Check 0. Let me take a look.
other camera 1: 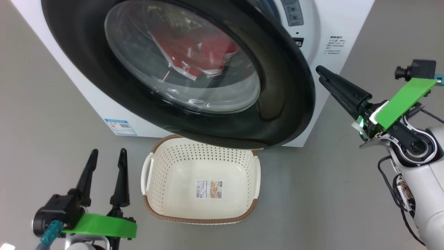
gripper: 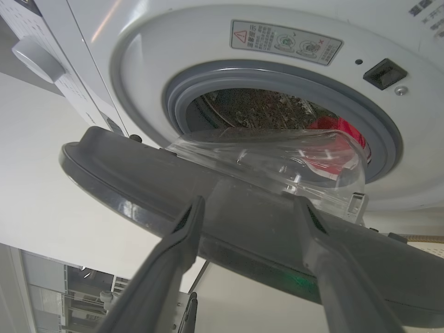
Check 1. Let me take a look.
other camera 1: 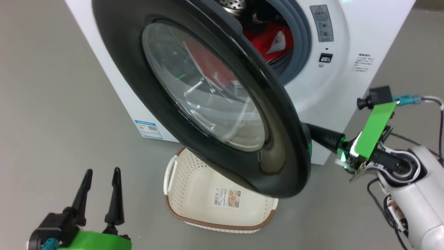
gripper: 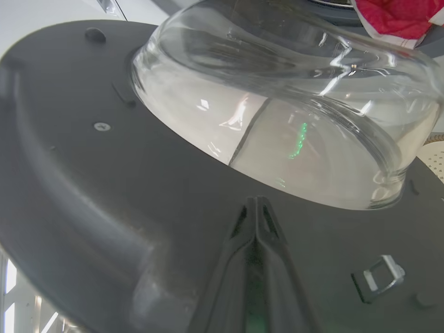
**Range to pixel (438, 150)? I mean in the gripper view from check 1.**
35.2 centimeters

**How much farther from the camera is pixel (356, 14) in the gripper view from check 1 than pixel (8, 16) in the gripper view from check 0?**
5.9 centimeters

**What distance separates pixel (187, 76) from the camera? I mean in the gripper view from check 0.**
24.2 centimeters

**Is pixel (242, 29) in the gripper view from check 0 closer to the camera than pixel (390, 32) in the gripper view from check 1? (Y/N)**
Y

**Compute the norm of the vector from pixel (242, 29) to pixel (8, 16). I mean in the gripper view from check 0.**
24.2 centimeters

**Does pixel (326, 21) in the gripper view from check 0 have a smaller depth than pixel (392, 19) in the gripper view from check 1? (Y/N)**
Y

